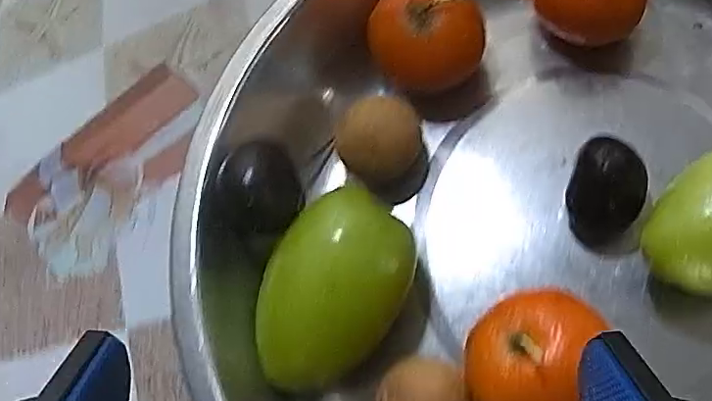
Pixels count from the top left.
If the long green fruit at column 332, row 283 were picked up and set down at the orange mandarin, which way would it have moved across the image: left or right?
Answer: Right
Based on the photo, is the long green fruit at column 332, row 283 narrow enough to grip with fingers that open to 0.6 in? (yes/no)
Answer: No
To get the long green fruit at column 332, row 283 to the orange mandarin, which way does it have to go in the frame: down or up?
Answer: Down
